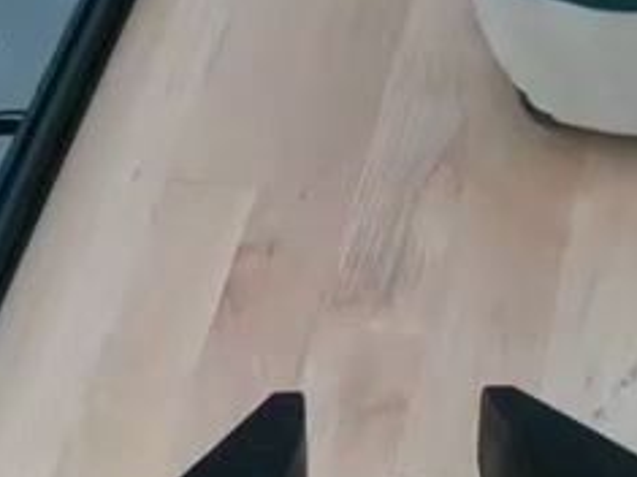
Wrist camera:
- What's the distance from my viewpoint to the surface at <394, 234>? Answer in a sentence.
- The camera is 37.3 cm from the surface at <394, 234>.
- need distance the surface at <394, 234> to the surface at <52, 272>
Tell me briefly.
- roughly 16.4 cm
- Farther one, the surface at <52, 272> or the surface at <578, 350>? Answer in a sentence.
- That's the surface at <52, 272>.
- How much distance separates the camera from the surface at <169, 451>? Tell me briefly.
- Somewhere near 35.6 cm.
- What's the camera depth reading for the surface at <326, 350>? Tell me briefly.
- Somewhere near 35.7 cm.
- Quick one: depth of the surface at <9, 388>? Answer in a sentence.
- It's about 39.1 cm away.
- How far into the scene is the surface at <250, 318>, counting from the camera? Answer in a sentence.
- It's 37.4 cm away.
- What distance separates the surface at <326, 350> from the surface at <578, 350>? Tell me briefly.
- Around 9.8 cm.
